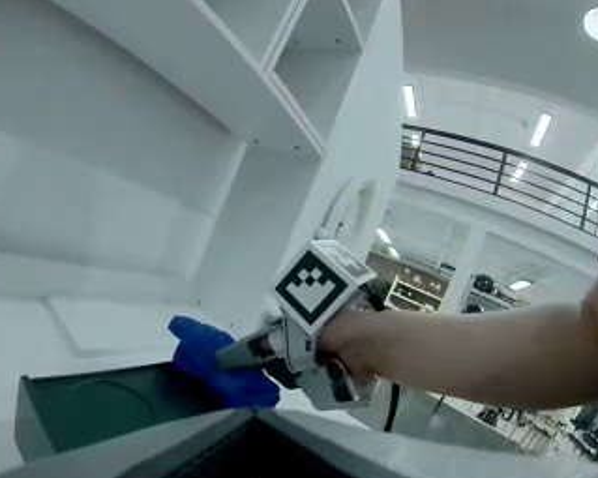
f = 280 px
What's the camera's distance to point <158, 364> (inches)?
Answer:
Approximately 12 inches.
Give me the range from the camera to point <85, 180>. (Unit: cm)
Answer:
Somewhere near 46 centimetres.
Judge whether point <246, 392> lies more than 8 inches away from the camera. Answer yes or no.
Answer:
yes
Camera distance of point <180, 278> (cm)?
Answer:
Estimated at 73 centimetres.
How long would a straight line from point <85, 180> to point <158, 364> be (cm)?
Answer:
Just about 40 centimetres.
